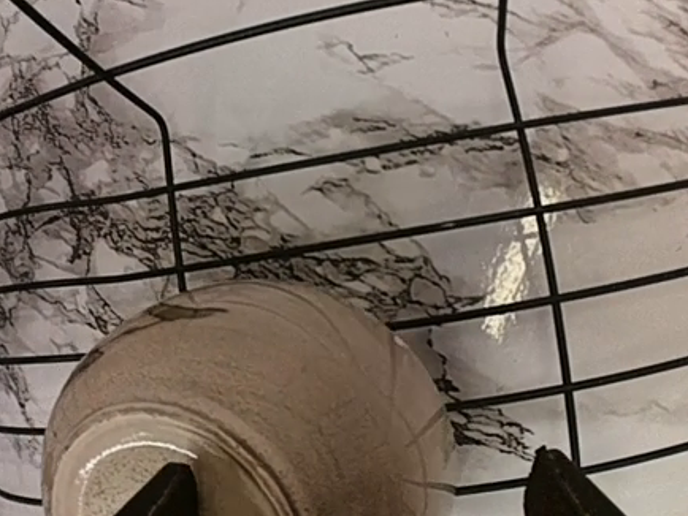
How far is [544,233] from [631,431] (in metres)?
0.075

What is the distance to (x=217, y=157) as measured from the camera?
0.203 metres

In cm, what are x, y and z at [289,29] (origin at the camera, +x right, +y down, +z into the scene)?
(-2.2, -9.0, 20.3)

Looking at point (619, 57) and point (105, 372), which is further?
point (619, 57)

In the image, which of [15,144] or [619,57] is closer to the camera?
[619,57]

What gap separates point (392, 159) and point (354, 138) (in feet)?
0.052

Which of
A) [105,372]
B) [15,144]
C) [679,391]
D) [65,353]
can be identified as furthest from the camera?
[15,144]

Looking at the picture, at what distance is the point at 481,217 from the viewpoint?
174 millimetres

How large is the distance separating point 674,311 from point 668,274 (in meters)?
0.013

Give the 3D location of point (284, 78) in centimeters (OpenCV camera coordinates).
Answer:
(-2.3, -6.9, 20.1)

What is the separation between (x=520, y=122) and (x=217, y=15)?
132 mm

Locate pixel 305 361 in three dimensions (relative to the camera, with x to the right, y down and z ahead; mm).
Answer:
(-8, 22, 113)

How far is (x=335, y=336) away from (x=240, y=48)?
0.138 m

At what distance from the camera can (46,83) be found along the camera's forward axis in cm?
22.8

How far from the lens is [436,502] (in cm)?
12.9

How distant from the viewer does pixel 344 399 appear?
0.368 ft

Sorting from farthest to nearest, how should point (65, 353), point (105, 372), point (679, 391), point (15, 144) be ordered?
point (15, 144)
point (65, 353)
point (679, 391)
point (105, 372)

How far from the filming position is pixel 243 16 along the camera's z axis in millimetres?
209

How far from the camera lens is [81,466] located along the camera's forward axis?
10.1 cm

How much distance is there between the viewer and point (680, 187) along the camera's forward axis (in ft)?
0.542

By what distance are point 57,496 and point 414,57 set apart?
179mm

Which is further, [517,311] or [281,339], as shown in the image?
[517,311]

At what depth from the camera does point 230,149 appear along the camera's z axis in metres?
0.202
